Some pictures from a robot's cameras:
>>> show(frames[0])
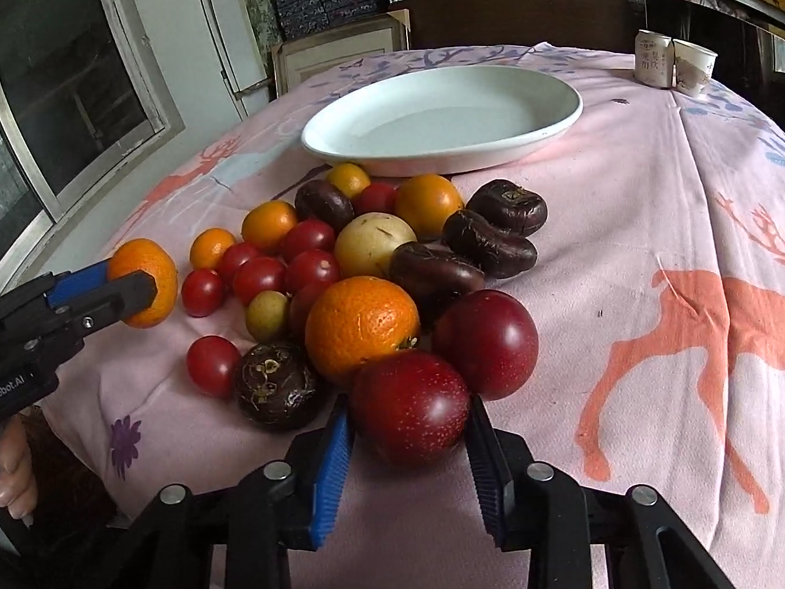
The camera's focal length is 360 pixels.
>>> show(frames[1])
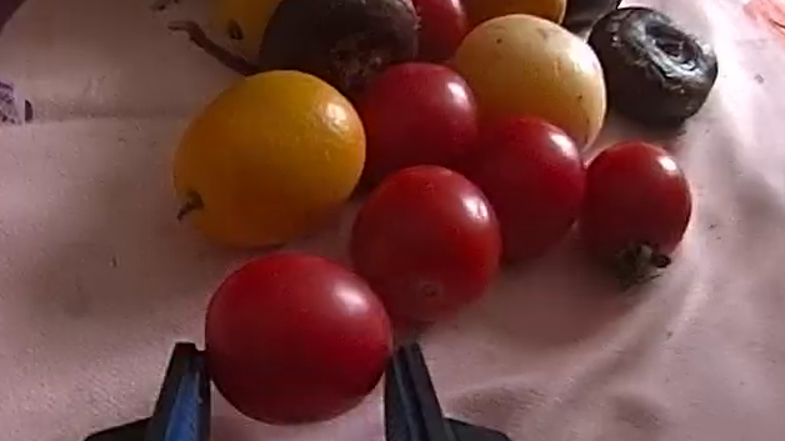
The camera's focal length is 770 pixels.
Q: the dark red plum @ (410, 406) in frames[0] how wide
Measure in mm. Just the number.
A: 34
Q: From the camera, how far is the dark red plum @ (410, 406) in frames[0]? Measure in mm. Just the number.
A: 101
